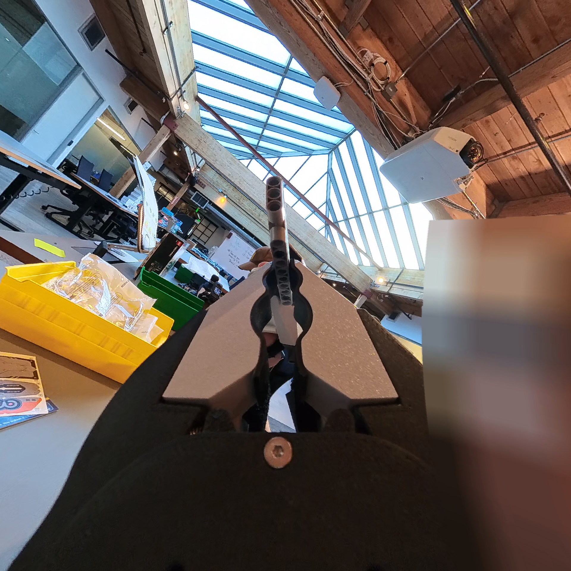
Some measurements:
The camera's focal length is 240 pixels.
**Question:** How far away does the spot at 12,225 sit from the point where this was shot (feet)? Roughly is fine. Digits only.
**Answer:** 8

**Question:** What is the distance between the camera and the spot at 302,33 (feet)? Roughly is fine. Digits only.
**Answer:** 7

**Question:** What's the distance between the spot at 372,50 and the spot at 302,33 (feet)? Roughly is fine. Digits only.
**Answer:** 2

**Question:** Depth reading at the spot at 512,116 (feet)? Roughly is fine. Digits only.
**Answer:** 7

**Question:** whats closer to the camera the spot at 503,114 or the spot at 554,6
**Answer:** spot at 554,6

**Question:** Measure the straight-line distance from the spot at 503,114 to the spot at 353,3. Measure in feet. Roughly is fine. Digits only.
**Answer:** 5

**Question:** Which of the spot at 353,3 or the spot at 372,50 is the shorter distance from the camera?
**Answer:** spot at 353,3

